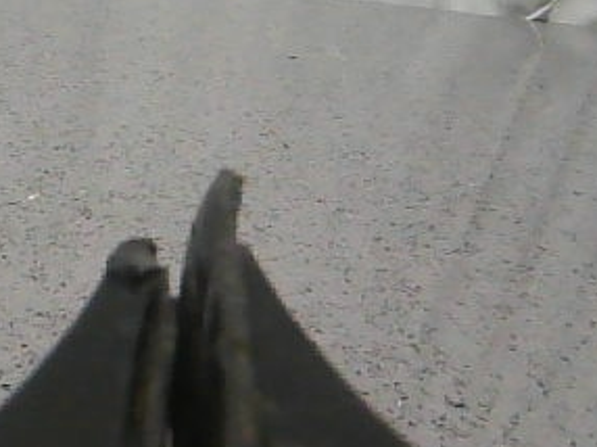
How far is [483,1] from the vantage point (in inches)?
31.87

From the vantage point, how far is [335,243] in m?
0.40

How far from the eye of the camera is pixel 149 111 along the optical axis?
49.4 centimetres

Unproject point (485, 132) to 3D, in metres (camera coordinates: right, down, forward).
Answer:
(0.097, -0.048, 0.544)

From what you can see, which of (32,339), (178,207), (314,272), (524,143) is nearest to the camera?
(32,339)

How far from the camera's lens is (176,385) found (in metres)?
0.11

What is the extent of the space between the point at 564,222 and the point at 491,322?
0.11m

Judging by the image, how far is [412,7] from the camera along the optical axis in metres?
0.80

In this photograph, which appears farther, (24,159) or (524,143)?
(524,143)

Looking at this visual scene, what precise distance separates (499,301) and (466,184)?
0.349ft

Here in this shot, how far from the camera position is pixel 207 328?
3.98 inches

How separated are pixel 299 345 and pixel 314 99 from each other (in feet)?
1.51

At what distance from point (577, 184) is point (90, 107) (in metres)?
0.23

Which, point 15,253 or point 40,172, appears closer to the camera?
point 15,253

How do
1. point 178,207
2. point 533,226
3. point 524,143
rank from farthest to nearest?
point 524,143 → point 533,226 → point 178,207

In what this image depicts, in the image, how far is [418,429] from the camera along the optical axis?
0.30 meters

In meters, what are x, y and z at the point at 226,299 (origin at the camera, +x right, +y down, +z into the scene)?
(-0.007, 0.007, 0.103)

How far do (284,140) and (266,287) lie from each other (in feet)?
1.24

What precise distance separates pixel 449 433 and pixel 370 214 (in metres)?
0.14

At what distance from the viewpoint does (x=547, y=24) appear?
80.9cm

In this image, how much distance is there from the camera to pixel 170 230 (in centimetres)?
38.0

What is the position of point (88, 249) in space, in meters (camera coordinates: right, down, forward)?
(-0.073, 0.009, 0.356)
